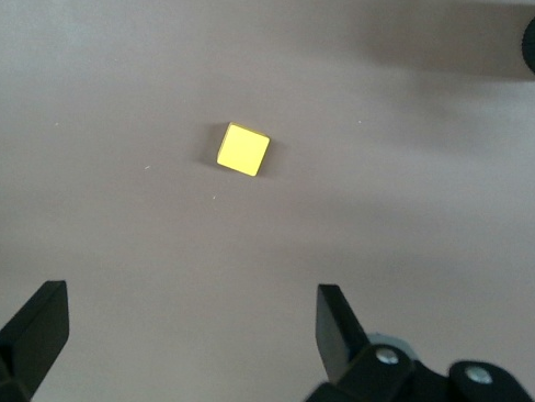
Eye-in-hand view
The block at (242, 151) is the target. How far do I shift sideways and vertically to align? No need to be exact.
Right 36mm, up 6mm

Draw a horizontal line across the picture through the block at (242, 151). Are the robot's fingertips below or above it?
Below

